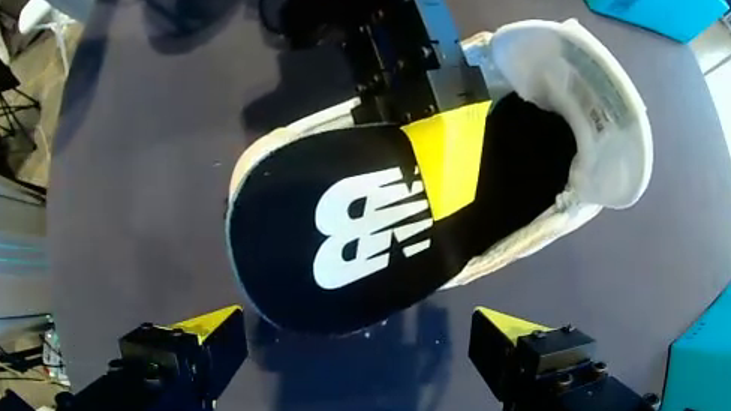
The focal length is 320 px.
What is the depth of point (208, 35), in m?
0.238
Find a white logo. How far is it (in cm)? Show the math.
Pixel: (366, 234)
Edge pixels: (346, 179), (383, 268)
Apparent span = sqrt((383 - 346)^2 + (268 - 179)^2) = 96 px
Real span ≈ 3.0 cm
Distance from the camera = focal length * real span / apparent span = 320 * 3.0 / 96 = 10.0 cm
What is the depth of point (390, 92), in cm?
10.3
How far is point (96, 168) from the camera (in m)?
0.213
